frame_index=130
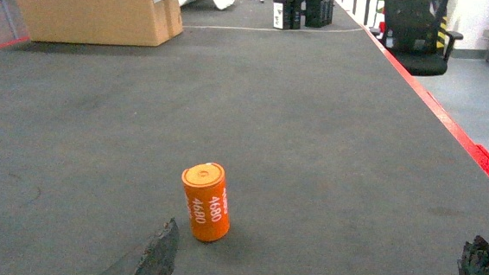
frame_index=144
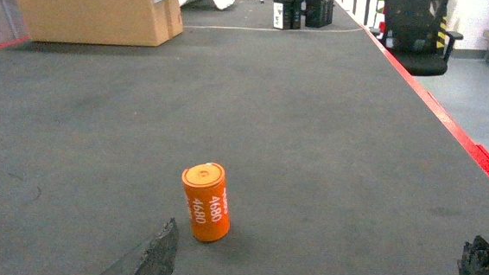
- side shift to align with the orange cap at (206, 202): Left 0.088 m.
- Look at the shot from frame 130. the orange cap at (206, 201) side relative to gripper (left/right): Left.
